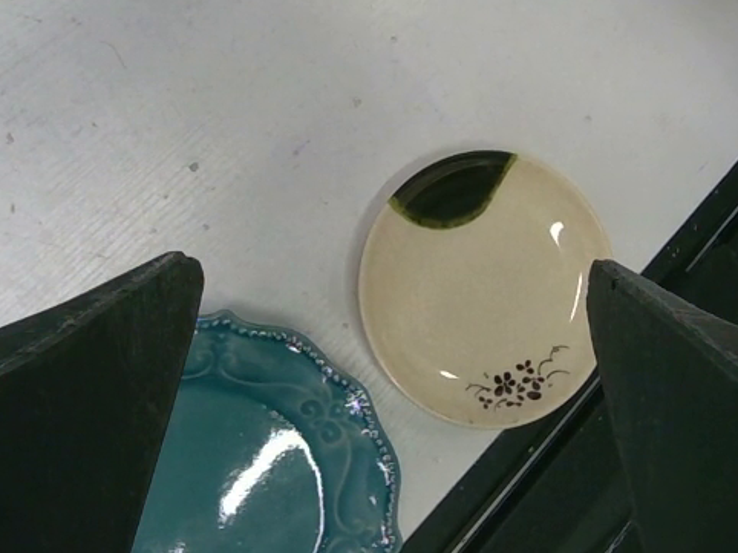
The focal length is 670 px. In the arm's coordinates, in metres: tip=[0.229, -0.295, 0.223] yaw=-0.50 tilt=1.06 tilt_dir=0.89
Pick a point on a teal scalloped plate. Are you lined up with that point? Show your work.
Teal scalloped plate: at (274, 483)
Going straight down, the gripper lands at: (283, 282)
Gap right in the image ~ -0.002 m
Gap up in the image ~ -0.100 m
Image right, in the arm's axes = (cos(yaw), sin(yaw)) = (cos(-0.50), sin(-0.50)) = (0.878, -0.479)
Image up, in the arm's axes = (-sin(yaw), cos(yaw)) = (0.479, 0.878)
Move = gap right * image right + gap up * image up = -0.002 * (0.878, -0.479) + (-0.100) * (0.479, 0.878) = (-0.050, -0.087) m
New position = tip + move = (0.229, -0.295) + (-0.050, -0.087) = (0.179, -0.382) m
Length of the move = sqrt((-0.050)**2 + (-0.087)**2) = 0.100 m
Lined up (within 0.02 m)? 0.100 >= 0.02, so no
